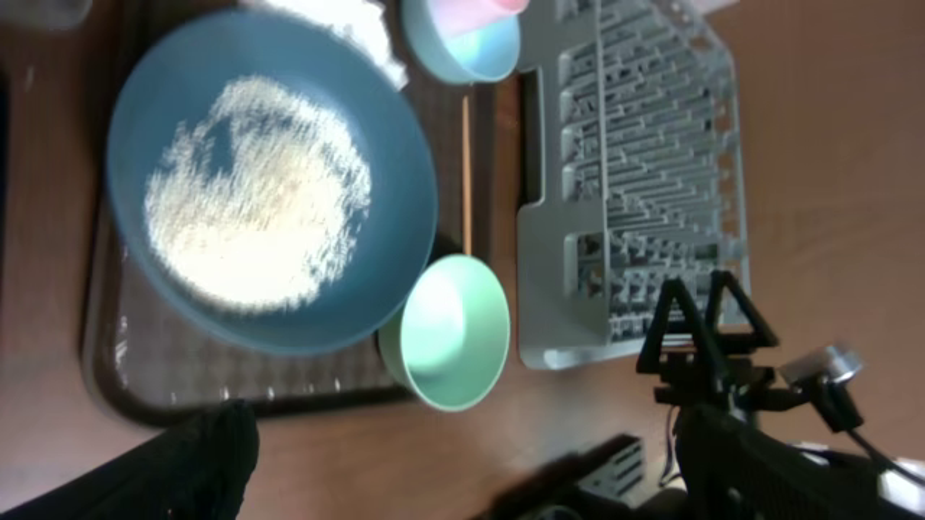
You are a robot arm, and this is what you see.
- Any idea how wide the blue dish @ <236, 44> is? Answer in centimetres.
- I'd estimate 19.5 centimeters.
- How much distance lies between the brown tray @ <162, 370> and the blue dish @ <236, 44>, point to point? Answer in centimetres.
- approx 19.3 centimeters
